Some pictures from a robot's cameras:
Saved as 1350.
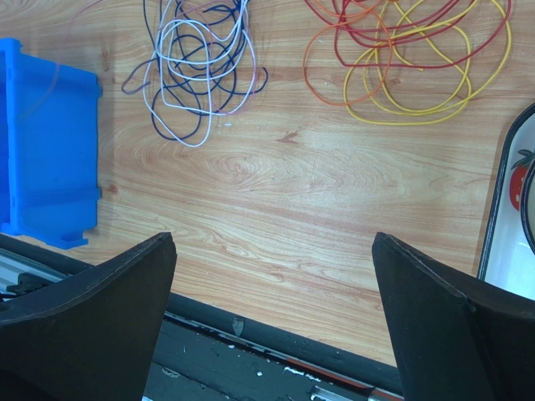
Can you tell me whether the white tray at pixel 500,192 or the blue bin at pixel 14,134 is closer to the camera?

The white tray.

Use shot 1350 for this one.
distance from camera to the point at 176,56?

414mm.

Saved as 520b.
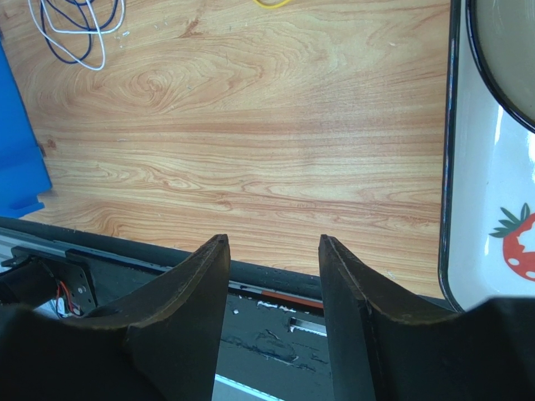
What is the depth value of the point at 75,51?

355mm.

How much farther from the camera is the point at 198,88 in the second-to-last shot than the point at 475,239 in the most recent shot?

187mm.

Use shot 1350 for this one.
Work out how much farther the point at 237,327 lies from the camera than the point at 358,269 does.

90mm.

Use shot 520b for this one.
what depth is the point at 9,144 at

421mm.

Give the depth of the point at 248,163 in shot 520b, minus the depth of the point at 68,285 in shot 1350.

203mm.

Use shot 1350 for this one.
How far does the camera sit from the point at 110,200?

489mm.

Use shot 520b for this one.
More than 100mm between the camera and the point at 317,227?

Yes.

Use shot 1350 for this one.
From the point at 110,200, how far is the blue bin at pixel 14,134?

139mm.

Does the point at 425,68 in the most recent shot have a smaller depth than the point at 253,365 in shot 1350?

Yes.

